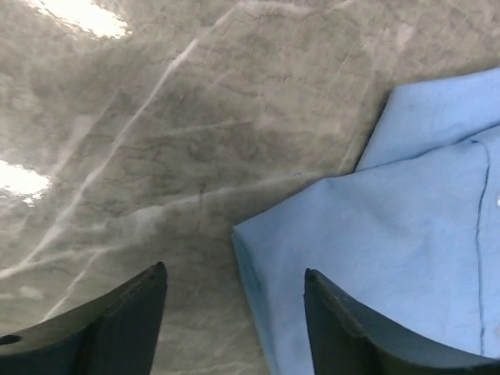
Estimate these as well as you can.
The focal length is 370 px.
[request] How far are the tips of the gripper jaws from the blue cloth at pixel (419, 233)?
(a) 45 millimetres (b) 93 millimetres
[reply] b
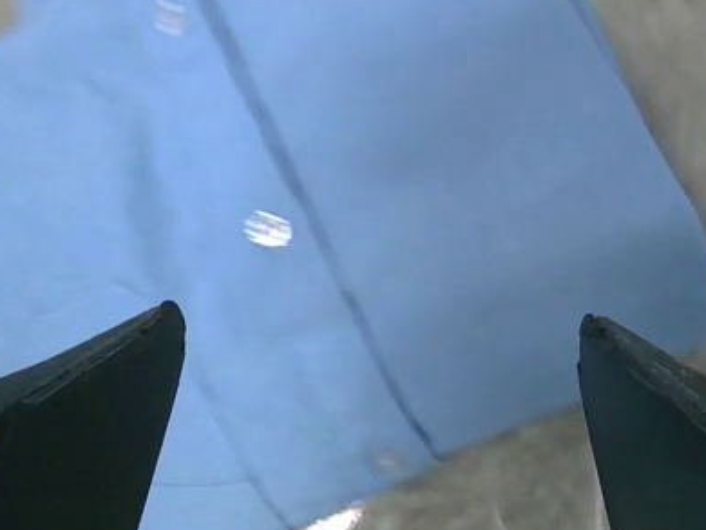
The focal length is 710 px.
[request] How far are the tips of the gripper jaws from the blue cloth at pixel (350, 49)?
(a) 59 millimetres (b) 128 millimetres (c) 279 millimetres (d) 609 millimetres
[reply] b
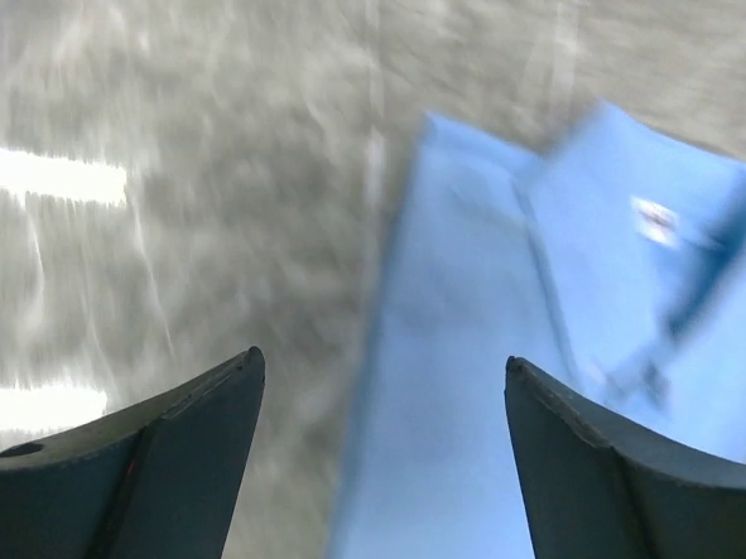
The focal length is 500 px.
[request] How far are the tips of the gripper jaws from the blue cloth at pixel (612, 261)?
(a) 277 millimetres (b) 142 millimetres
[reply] b
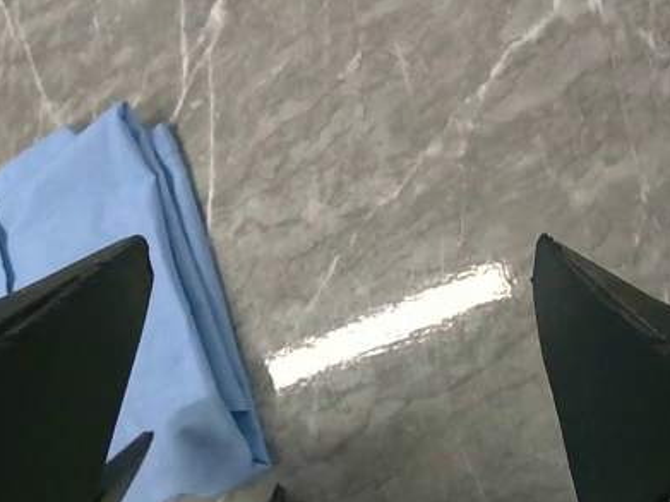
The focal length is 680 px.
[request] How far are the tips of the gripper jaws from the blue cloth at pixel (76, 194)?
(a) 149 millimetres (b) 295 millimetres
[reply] b
